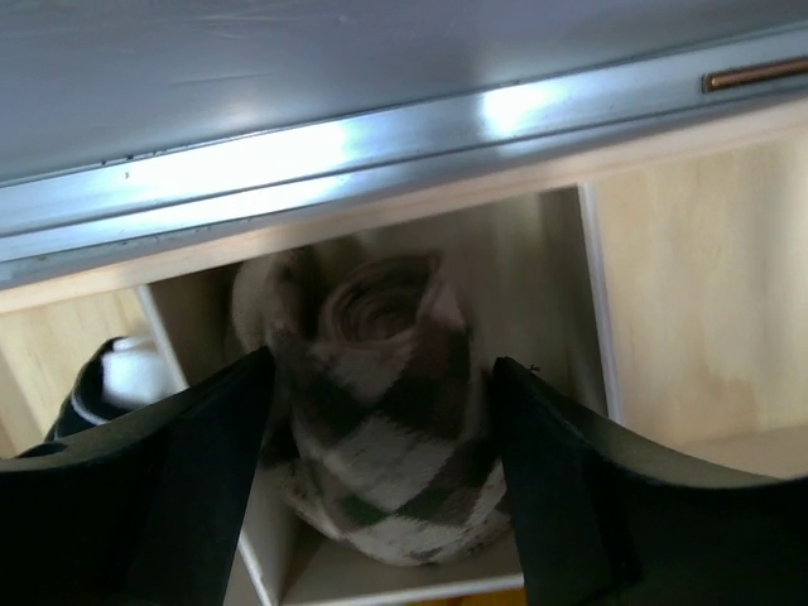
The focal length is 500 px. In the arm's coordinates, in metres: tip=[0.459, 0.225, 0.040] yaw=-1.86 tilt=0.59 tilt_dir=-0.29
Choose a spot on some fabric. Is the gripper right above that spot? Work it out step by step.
Fabric: at (383, 457)
Where the gripper would land: (382, 364)
Offset right in the image: about 0.002 m
Offset up in the image: about -0.012 m
Image right, in the arm's axes = (cos(yaw), sin(yaw)) = (cos(-1.86), sin(-1.86)) = (-0.285, -0.958)
Image up, in the arm's axes = (-sin(yaw), cos(yaw)) = (0.958, -0.285)
Move = offset right * image right + offset up * image up = 0.002 * (-0.285, -0.958) + (-0.012) * (0.958, -0.285) = (-0.012, 0.002) m
Target = tip + move = (0.459, 0.225) + (-0.012, 0.002) = (0.447, 0.227) m
Distance to move = sqrt((-0.012)^2 + 0.002^2) = 0.012 m
Lined up (within 0.02 m)? 0.012 < 0.02, so yes
